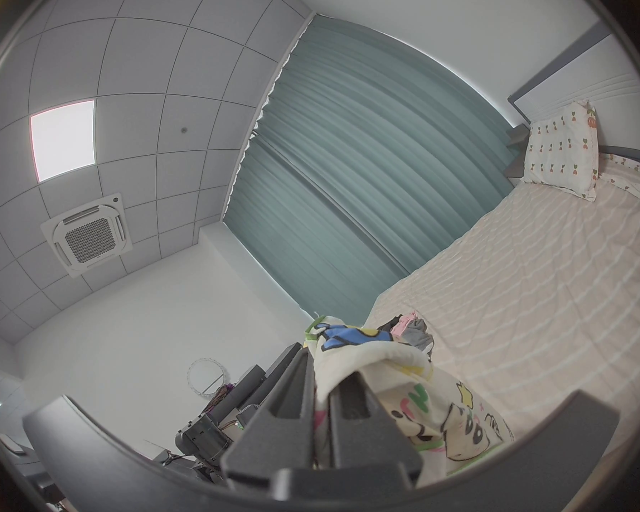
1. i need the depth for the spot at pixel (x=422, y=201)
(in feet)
5.0 feet
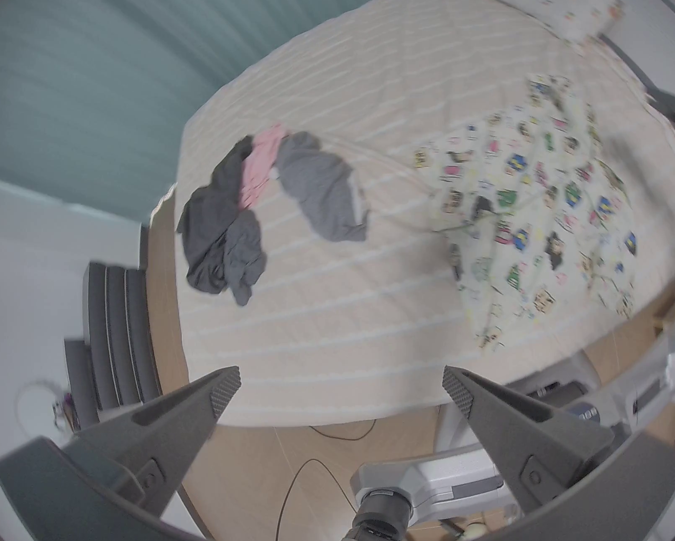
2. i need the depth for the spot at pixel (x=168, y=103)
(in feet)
3.1 feet
